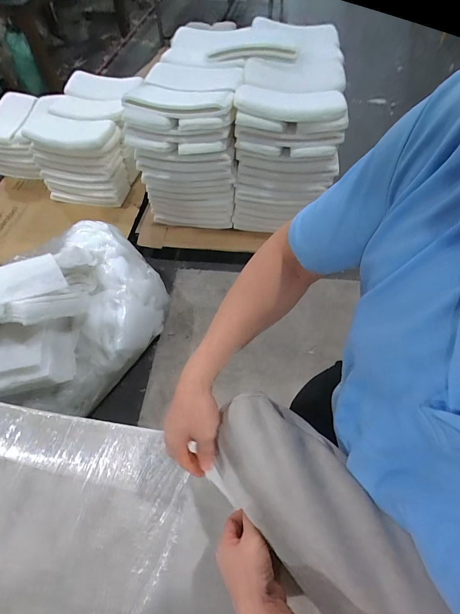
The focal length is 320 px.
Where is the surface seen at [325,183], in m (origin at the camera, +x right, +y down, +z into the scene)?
(0.435, -0.563, 1.450)

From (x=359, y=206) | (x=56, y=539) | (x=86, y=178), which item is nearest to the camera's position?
(x=359, y=206)

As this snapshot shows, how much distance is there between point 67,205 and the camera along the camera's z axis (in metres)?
1.950

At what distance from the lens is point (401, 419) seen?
0.861 feet

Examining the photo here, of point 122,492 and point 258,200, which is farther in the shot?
point 258,200

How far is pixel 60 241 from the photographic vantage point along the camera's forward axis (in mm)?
1449

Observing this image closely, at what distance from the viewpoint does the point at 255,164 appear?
4.678ft

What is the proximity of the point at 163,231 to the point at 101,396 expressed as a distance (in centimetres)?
101.0

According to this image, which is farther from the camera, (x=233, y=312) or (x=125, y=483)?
(x=125, y=483)

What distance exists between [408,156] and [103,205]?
6.531 ft

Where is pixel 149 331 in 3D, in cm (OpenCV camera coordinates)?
(-35.7, 10.7, 141.2)

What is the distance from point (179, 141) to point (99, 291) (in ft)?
2.393

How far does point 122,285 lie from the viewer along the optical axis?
1.343m

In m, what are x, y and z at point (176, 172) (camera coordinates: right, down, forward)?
(-0.256, -0.642, 1.518)

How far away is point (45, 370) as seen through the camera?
1.049m

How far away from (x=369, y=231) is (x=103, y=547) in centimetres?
61.4

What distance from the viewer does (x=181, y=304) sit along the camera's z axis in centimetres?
158.6

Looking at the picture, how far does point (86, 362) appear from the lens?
1249mm

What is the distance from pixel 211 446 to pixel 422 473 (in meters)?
0.265

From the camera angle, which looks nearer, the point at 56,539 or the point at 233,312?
the point at 233,312

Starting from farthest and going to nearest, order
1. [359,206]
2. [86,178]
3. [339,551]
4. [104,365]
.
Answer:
1. [86,178]
2. [104,365]
3. [339,551]
4. [359,206]

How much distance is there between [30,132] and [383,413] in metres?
2.073

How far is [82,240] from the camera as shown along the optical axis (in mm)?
1418
